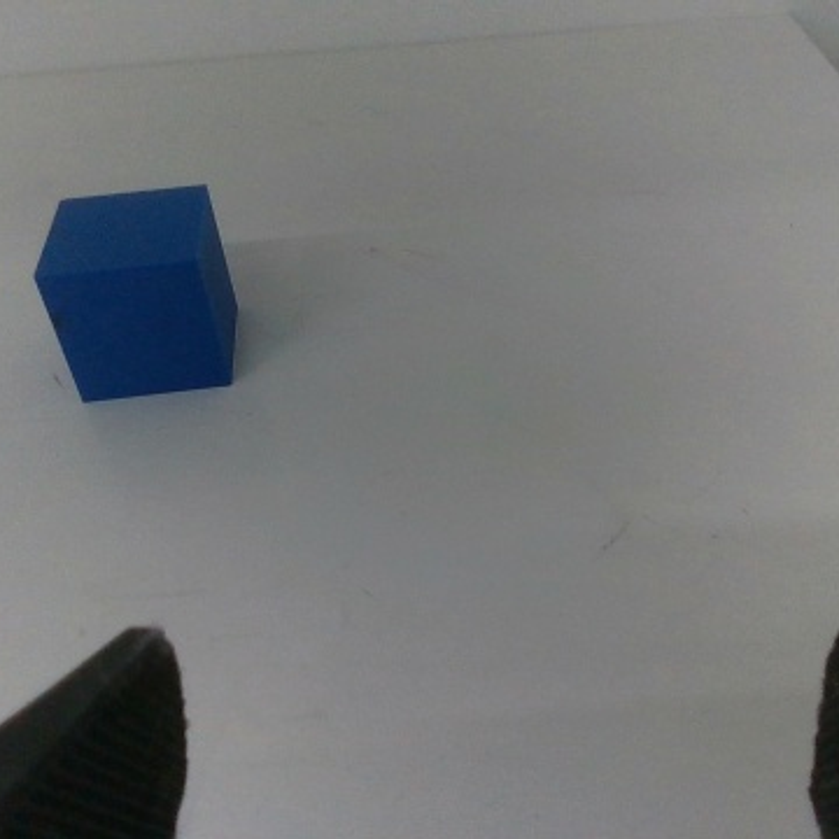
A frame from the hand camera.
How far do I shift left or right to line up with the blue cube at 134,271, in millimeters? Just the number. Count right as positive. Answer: -108
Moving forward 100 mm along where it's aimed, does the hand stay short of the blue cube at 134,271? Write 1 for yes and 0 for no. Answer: 1
